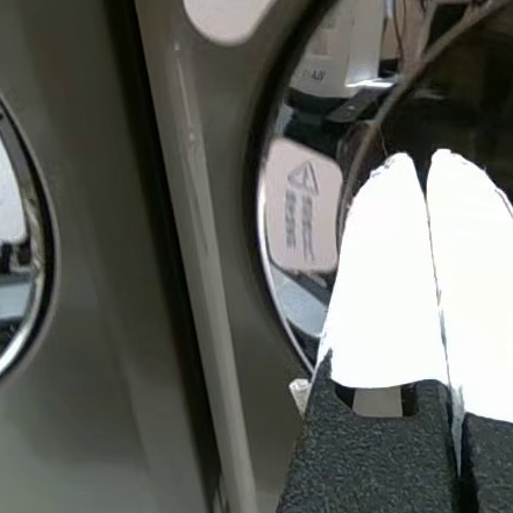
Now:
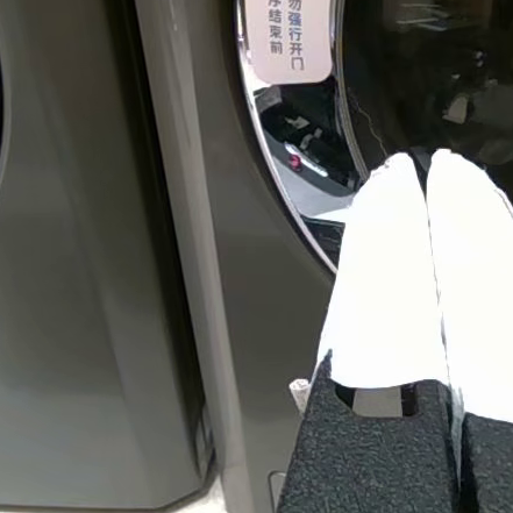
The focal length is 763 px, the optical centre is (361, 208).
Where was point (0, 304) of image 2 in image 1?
[46, 416]
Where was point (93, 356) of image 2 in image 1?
[126, 456]
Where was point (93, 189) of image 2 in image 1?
[130, 326]
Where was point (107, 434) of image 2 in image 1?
out of view
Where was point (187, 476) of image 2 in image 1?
out of view
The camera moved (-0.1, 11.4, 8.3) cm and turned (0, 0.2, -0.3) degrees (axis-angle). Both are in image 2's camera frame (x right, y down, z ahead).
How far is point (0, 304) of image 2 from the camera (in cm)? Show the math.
In image 1: (46, 416)
Lens distortion: small
Without the rotation = (46, 416) rotated by (0, -0.2, 0.3) degrees = (42, 415)
Shift in y = 415 - 304 = 111 px
Pixels from centre = 415 - 208 = 207 px
Depth = (focal length * move down - pixels from centre * move ahead) / shift = (763 * 11.4 - 207 * 8.3) / 111 = (8698.2 - 1718.1) / 111 = 6980.1 / 111 = 62.9 cm
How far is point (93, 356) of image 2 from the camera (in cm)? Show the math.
In image 1: (126, 456)
Lens distortion: small
Without the rotation = (126, 456) rotated by (0, -0.2, 0.3) degrees = (122, 455)
Shift in y = 455 - 356 = 99 px
Pixels from centre = 455 - 208 = 247 px
Depth = (focal length * move down - pixels from centre * move ahead) / shift = (763 * 11.4 - 247 * 8.3) / 99 = (8698.2 - 2050.1) / 99 = 6648.1 / 99 = 67.2 cm
